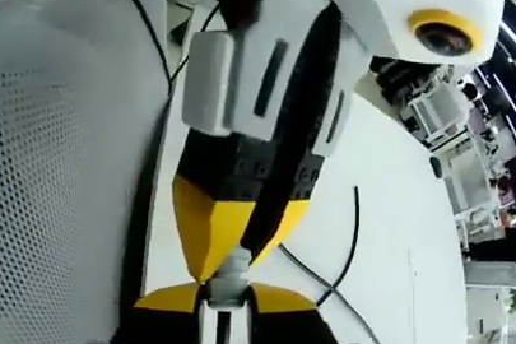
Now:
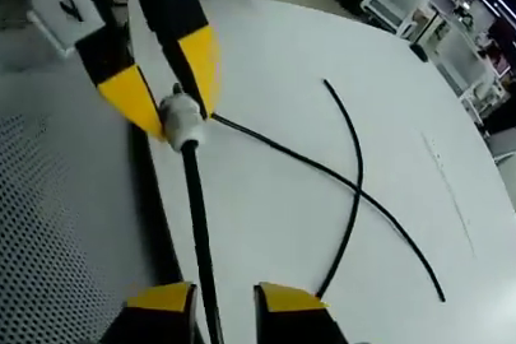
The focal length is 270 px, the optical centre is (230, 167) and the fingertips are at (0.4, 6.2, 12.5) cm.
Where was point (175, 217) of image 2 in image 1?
[160, 243]
